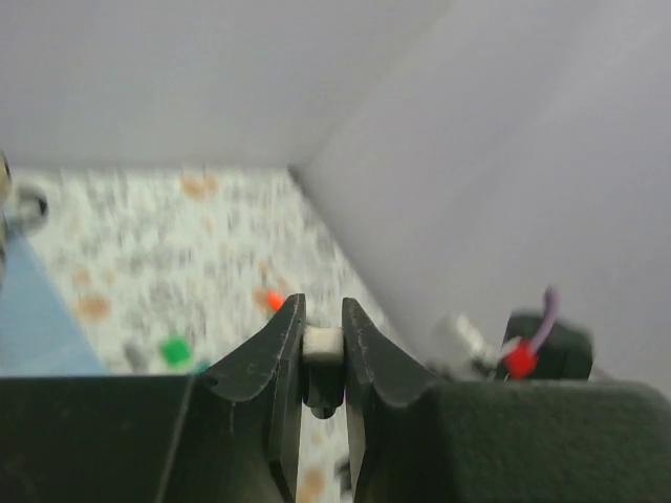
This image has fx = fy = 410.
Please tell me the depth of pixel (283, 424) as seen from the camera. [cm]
~7.0 centimetres

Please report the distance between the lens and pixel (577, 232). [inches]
~24.5 inches

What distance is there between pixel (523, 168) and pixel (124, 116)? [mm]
~578 millimetres

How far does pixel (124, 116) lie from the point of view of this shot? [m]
~0.487 metres

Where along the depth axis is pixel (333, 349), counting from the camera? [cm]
~10.9 centimetres

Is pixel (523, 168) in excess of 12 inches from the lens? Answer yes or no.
yes

